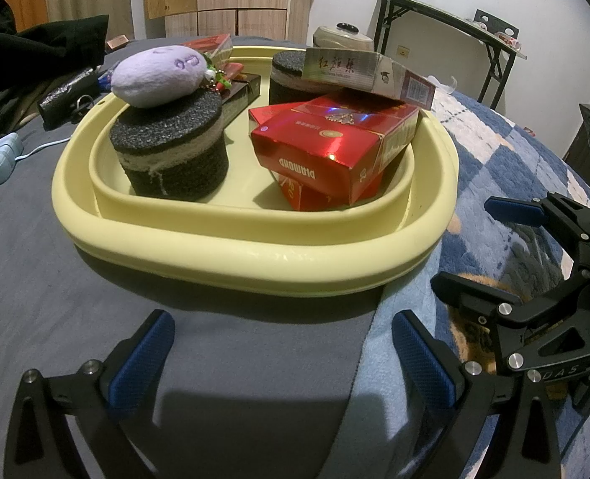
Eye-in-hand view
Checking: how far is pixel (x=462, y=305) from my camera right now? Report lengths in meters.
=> 0.109 meters.
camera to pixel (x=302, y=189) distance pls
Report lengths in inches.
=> 4.9 inches.
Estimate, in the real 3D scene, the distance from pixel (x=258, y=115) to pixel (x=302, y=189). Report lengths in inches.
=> 2.7 inches.
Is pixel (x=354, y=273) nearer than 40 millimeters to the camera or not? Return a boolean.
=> False
